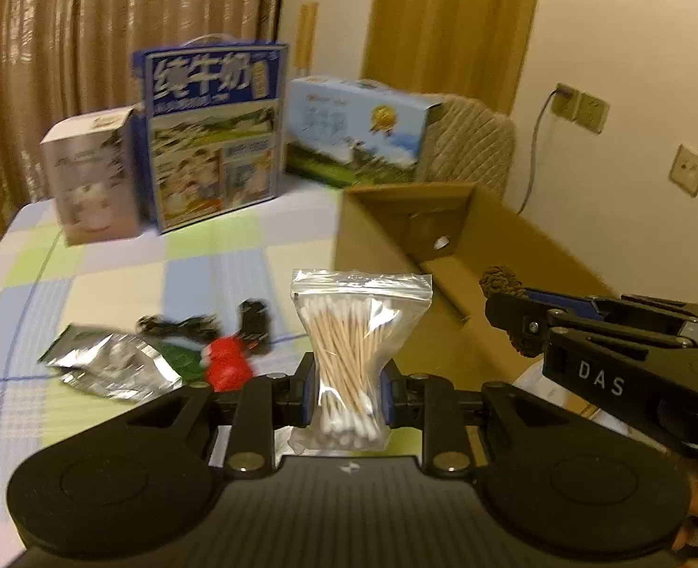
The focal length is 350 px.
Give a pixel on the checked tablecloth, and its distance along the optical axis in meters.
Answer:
(124, 279), 0.400 meters

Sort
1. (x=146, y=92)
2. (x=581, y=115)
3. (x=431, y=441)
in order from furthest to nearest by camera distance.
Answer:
(x=581, y=115) > (x=146, y=92) > (x=431, y=441)

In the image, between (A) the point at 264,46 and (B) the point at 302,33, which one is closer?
(A) the point at 264,46

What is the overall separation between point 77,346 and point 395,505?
1.156 ft

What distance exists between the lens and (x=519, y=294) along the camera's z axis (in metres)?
0.17

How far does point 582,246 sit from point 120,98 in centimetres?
168.3

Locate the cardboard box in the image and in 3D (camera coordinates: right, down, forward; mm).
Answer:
[406, 223], at (75, -80, 453)

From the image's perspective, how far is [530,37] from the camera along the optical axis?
0.72 m

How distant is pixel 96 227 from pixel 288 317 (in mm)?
337

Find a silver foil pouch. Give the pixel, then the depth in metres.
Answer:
[110,359], 0.274 metres

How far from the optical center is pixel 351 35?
2.166 feet

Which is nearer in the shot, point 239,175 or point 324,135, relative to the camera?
point 239,175

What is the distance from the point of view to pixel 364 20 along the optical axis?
0.60 m

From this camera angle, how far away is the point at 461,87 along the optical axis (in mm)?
759

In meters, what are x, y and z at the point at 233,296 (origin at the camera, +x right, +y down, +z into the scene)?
(-0.140, 0.016, 0.412)

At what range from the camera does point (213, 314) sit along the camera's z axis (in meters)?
0.38

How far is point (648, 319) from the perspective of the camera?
0.13 m

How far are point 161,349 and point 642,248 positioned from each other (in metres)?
0.94

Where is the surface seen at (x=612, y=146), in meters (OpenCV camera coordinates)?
(0.635, -0.325, 0.620)

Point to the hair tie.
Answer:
(500, 281)

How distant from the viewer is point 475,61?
2.379ft
